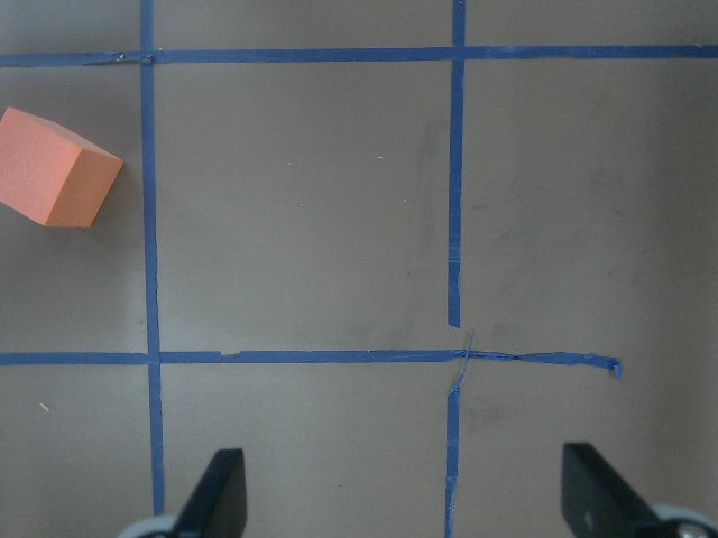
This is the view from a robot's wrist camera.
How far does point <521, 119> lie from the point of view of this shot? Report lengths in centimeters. About 40.7 centimeters
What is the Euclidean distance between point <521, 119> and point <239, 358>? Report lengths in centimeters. About 29.5 centimeters
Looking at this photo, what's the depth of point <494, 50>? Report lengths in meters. About 0.402 meters
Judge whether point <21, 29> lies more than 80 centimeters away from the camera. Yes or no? No
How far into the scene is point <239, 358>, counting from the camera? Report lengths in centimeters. About 42.6 centimeters
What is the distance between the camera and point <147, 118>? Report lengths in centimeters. About 40.9 centimeters
